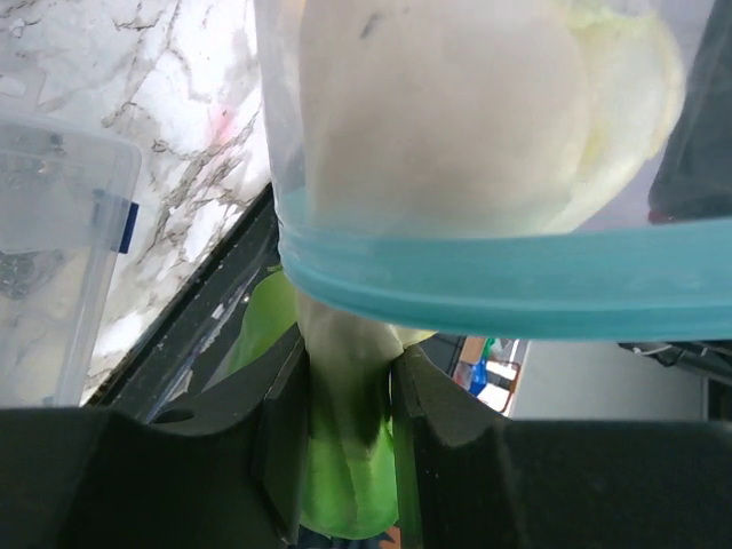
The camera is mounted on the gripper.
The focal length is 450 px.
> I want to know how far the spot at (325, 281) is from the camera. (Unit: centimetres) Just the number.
10.2
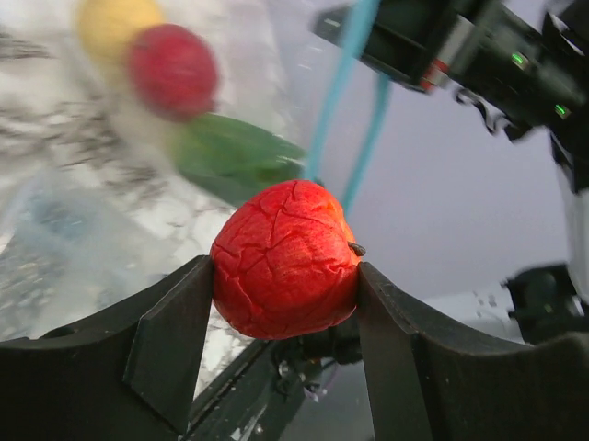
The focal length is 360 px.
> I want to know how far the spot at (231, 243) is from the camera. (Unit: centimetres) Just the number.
13.7
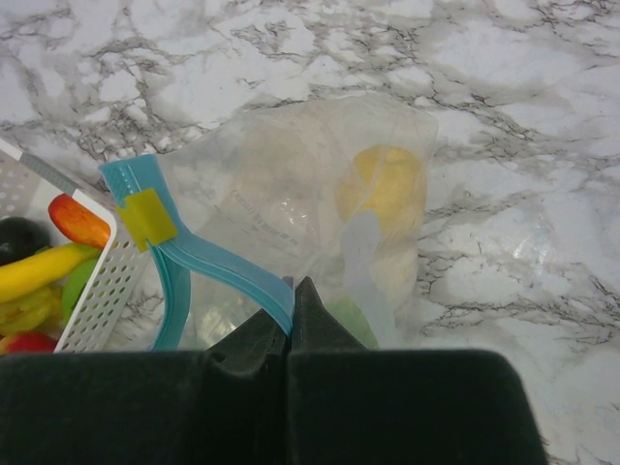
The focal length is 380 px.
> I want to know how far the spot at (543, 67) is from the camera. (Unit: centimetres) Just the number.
35.0
